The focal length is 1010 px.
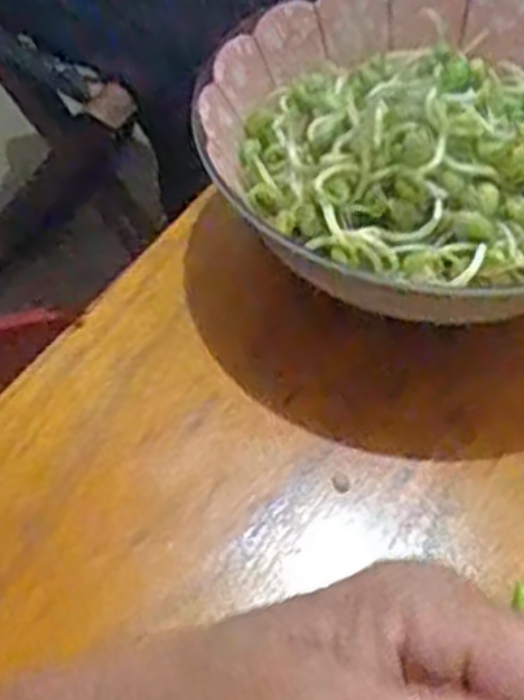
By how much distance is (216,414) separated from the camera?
1.108 ft

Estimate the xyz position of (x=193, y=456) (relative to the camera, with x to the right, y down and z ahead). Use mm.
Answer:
(-22, 35, 328)

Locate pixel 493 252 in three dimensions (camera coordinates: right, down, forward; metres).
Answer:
(0.077, -0.032, 0.337)

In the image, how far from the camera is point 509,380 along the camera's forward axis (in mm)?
346

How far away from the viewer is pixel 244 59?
1.296 ft

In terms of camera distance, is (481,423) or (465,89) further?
(465,89)

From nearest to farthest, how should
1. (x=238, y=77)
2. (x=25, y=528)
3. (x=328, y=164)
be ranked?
(x=25, y=528)
(x=328, y=164)
(x=238, y=77)

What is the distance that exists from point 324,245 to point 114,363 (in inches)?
3.24

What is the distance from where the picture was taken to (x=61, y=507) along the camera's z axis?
31.3 cm

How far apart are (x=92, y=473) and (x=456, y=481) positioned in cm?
11.7

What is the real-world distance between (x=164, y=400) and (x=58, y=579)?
0.241ft

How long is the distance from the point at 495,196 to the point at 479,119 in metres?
0.03

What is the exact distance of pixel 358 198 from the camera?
1.128 ft

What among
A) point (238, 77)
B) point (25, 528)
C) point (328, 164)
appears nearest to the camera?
point (25, 528)

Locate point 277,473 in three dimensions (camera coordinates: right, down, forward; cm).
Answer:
(0.5, 4.0, 32.4)

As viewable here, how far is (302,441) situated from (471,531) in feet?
0.21

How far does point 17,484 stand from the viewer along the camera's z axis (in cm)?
31.8

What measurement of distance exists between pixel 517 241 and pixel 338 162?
67 mm

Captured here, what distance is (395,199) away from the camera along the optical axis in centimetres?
34.3

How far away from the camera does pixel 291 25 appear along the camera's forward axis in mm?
409

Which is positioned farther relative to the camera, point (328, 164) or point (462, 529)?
point (328, 164)

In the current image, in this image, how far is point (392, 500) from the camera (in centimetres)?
31.6

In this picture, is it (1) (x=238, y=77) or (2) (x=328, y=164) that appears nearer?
(2) (x=328, y=164)
